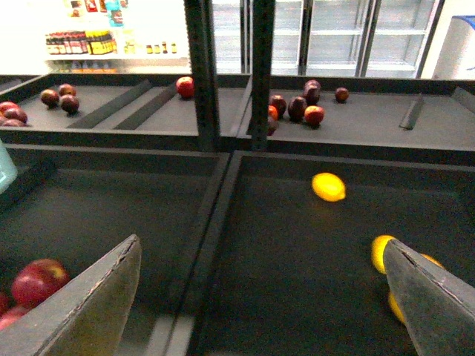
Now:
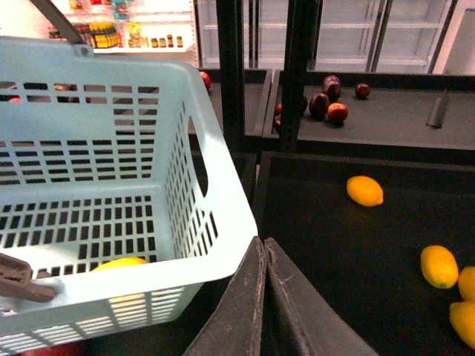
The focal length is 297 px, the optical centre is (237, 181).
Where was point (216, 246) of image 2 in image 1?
moved
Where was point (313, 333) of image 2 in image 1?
on the gripper
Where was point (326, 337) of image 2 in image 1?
on the gripper
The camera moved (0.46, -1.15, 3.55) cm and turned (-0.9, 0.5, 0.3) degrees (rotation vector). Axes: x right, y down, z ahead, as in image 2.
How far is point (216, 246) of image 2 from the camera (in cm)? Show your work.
Match in image 1: it moved, so can't triangulate
Estimated depth ≈ 18.7 cm
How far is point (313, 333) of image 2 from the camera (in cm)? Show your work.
Match in image 1: it moves with the camera, so can't triangulate
Estimated depth ≈ 6.0 cm
